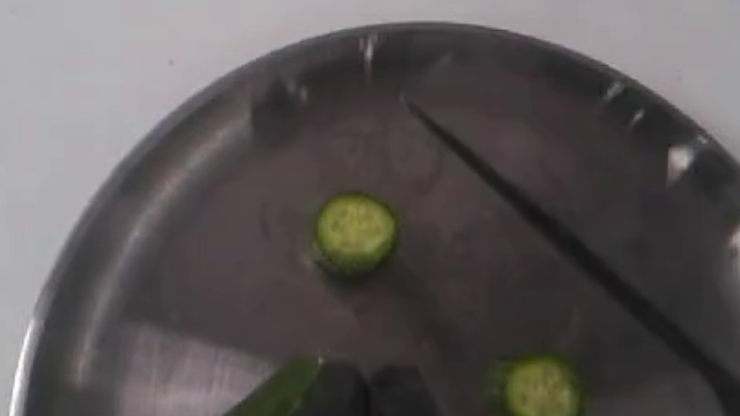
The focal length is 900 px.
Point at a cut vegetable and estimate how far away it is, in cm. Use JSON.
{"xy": [536, 389], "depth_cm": 28.2}
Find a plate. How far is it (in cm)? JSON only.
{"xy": [185, 286], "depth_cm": 28.3}
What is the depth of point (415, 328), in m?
0.295
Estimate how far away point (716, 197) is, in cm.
33.1
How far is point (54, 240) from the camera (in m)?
0.278
